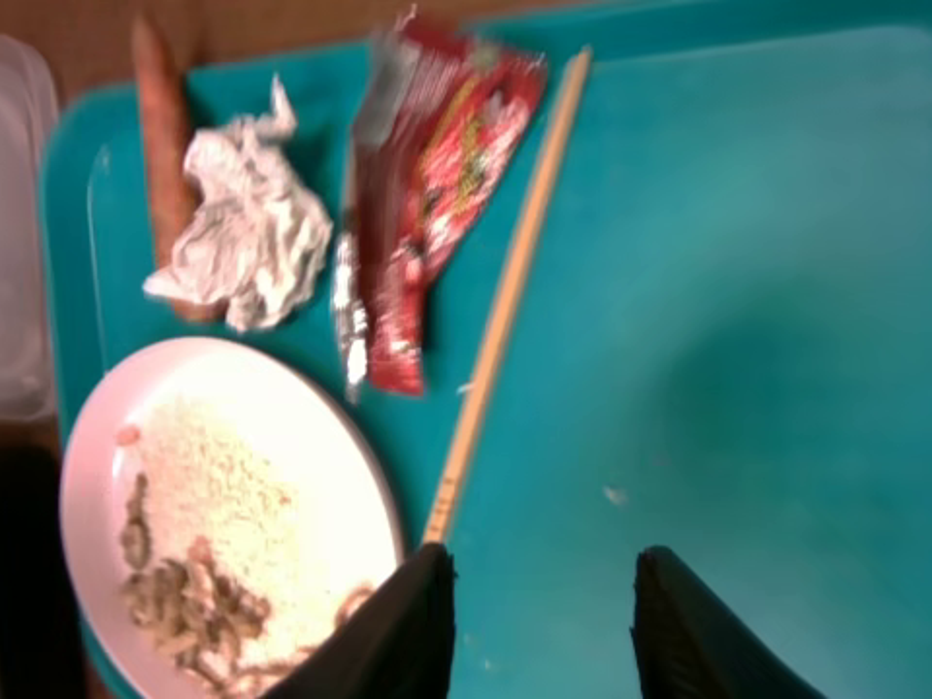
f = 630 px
Prompt: Suppose the plate at [200, 369] gets bumped rightward in the photo. Does that move it toward the centre?
Response: yes

Prompt: To tow the plate at [200, 369] toward the nearer side edge of the picture, do you pull it right?
Response: no

